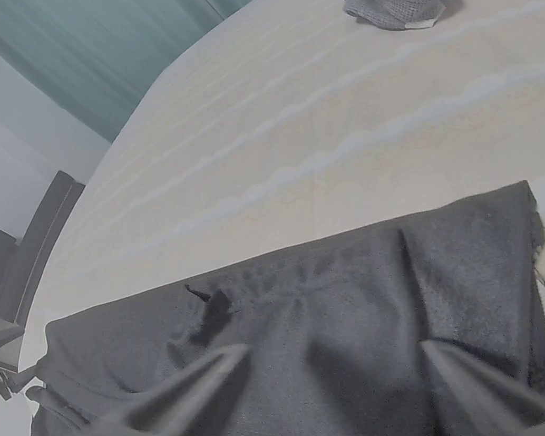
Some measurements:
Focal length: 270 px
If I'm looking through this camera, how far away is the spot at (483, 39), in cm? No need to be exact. 13 centimetres
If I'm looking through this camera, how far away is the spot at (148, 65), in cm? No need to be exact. 164 centimetres
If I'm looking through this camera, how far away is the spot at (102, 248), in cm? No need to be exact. 40 centimetres
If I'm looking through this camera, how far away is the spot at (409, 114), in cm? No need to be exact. 14 centimetres
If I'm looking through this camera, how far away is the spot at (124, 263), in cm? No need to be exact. 31 centimetres
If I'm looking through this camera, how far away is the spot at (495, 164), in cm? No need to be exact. 10 centimetres
